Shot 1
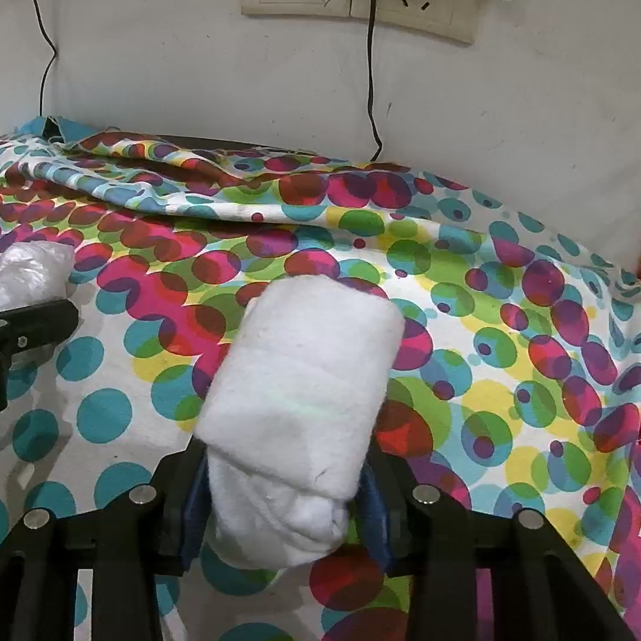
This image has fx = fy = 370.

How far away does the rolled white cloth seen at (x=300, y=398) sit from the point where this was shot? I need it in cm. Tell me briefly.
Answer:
Around 8.3 centimetres.
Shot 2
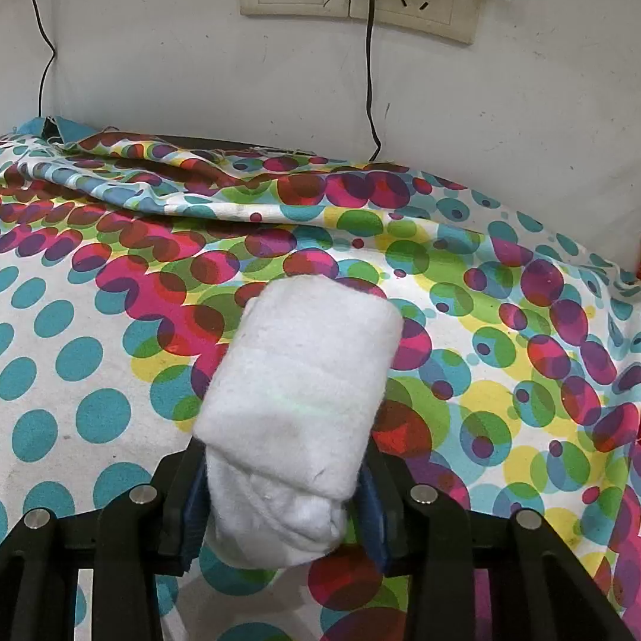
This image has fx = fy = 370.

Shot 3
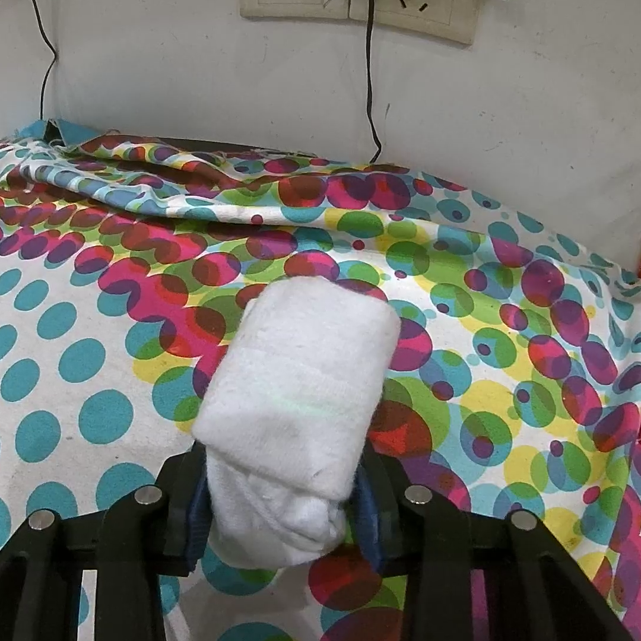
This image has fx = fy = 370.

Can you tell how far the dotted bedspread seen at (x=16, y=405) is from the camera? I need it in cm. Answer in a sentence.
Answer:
The dotted bedspread seen at (x=16, y=405) sits about 13.4 centimetres away.
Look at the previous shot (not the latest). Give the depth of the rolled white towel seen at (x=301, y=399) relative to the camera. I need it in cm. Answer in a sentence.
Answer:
It's about 8.3 centimetres away.
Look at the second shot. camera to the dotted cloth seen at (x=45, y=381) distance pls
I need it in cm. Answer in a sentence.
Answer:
I'd say 14.1 centimetres.
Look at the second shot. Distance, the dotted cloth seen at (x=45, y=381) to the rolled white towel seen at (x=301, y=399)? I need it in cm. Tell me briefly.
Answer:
Somewhere around 12.6 centimetres.
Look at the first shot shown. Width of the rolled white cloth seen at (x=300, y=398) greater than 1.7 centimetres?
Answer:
yes
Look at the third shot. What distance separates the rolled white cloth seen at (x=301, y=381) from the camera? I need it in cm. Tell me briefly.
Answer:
Looks like 8.4 centimetres.
